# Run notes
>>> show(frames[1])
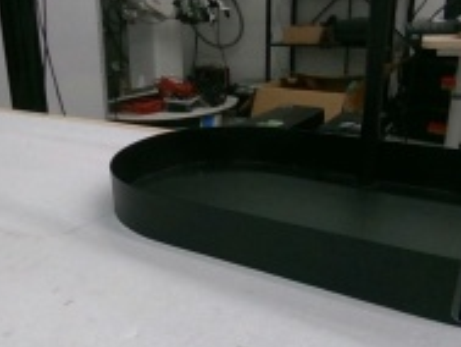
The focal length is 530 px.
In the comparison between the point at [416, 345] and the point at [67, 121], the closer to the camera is the point at [416, 345].
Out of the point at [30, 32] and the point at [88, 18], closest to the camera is the point at [30, 32].
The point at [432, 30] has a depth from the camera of 152 cm.
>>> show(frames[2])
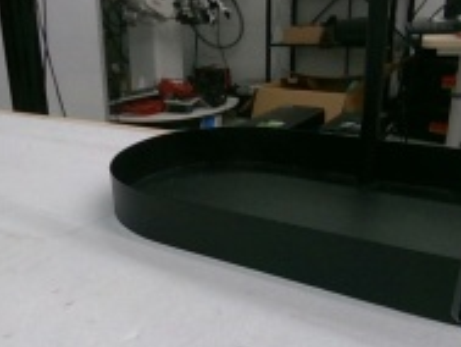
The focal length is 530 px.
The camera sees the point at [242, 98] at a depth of 347 cm.
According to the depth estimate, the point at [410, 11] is 301 cm from the camera.
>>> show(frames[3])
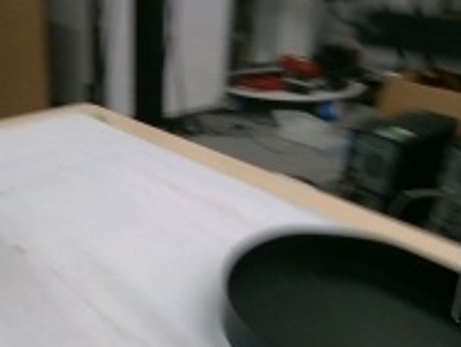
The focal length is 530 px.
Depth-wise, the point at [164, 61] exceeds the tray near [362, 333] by 123 cm.
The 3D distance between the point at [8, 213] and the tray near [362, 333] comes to 32 cm.
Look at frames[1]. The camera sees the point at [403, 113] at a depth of 256 cm.
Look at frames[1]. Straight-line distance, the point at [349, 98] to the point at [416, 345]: 246 cm.
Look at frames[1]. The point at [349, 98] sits 260 cm from the camera.
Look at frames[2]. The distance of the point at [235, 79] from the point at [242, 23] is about 37 cm.
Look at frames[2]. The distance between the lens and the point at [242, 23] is 352 cm.
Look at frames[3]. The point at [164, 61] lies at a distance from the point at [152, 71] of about 5 cm.
